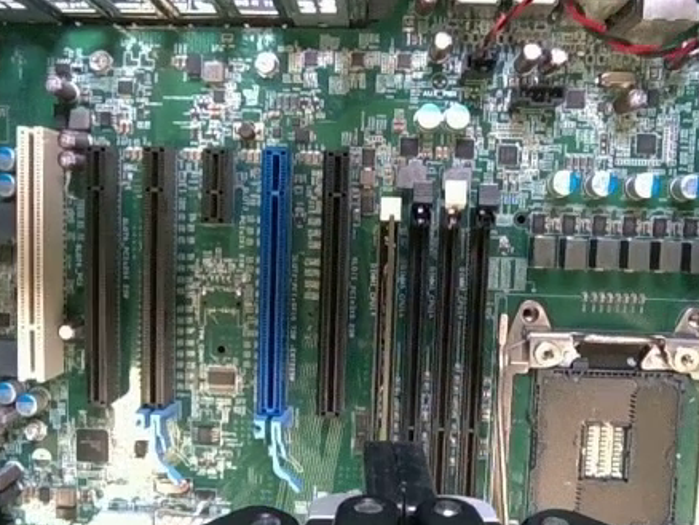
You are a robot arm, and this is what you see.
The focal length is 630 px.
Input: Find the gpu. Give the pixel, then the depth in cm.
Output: not found
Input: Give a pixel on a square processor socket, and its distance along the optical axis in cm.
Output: (615, 434), 21.4 cm
